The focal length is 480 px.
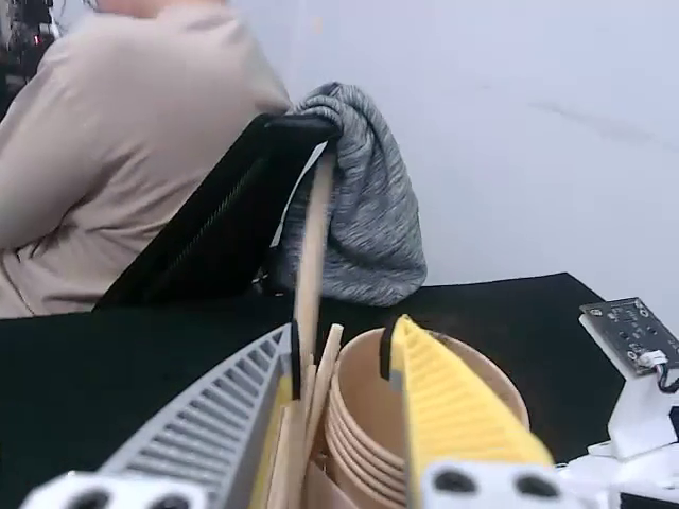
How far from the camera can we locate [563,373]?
51.3 centimetres

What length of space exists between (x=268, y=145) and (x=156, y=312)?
0.184m

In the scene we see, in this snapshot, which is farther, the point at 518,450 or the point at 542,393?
the point at 542,393

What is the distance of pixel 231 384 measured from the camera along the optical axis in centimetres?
10.1

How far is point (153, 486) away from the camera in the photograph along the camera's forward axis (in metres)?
0.072

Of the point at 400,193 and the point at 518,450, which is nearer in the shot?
the point at 518,450

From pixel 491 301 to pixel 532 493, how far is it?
22.00 inches

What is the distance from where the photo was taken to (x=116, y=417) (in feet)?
1.123

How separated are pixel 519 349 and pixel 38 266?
539 mm

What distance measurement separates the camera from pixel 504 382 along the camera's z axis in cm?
20.6

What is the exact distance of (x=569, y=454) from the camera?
0.418 metres

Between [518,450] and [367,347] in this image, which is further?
[367,347]

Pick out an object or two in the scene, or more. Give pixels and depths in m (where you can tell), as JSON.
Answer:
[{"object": "grey garment", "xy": [372, 203], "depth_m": 0.537}, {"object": "cups", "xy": [366, 424]}]

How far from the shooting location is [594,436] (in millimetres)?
443

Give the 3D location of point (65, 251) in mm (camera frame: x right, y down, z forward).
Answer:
(-287, 4, 529)

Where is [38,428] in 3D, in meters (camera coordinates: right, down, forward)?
(-0.194, 0.121, 0.323)

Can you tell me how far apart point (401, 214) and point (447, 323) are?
0.440 feet

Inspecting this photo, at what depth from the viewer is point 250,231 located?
50.1 cm
